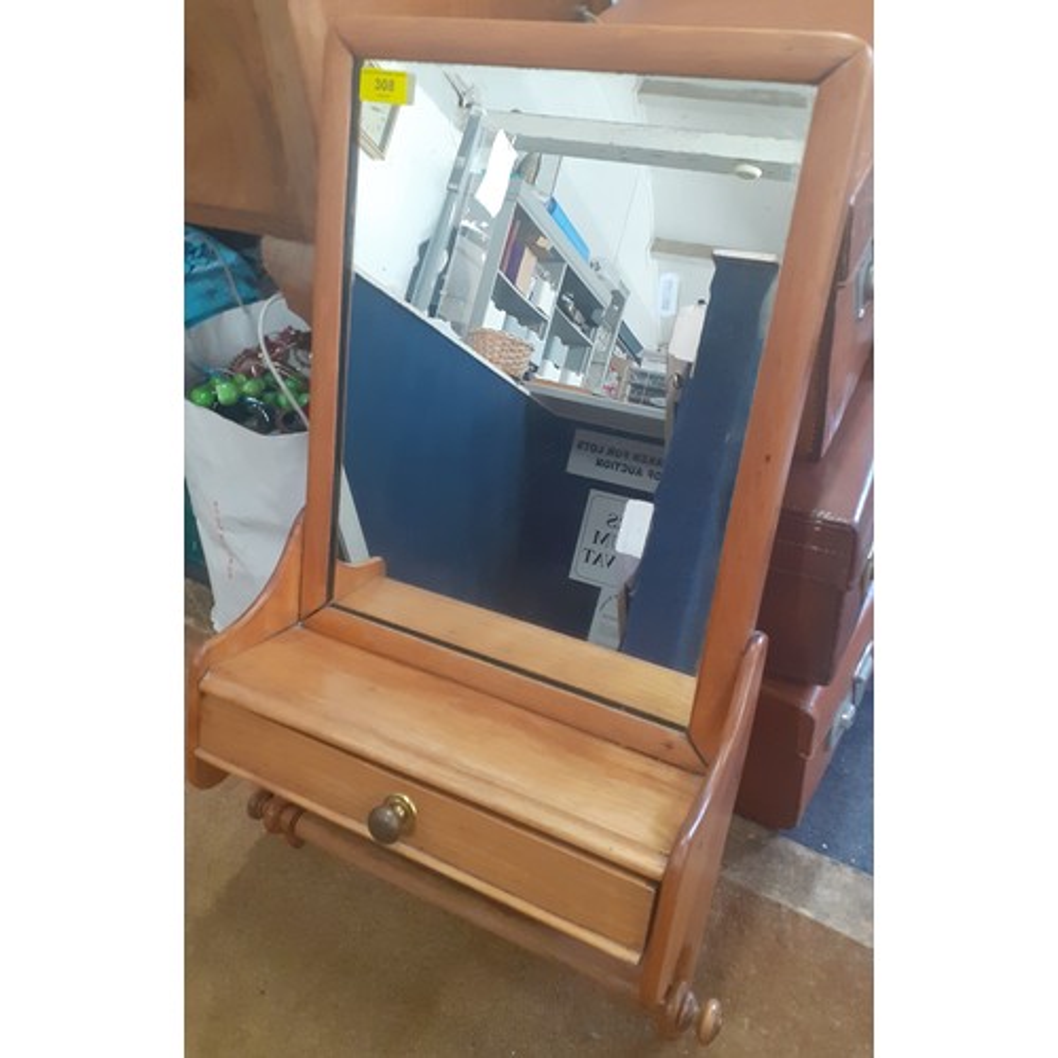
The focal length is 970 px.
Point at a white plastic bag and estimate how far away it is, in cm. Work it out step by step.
Position in the image: (240, 468)
Endpoints: (235, 307), (244, 608)
Apparent size = sqrt((244 - 235)^2 + (608 - 307)^2) = 301 px
Physical size: about 28.7 cm
Distance from the camera = focal length * physical size / apparent size = 970 * 28.7 / 301 = 92.5 cm
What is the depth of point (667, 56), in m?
0.539
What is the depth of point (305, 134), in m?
0.732
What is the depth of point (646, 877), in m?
0.522
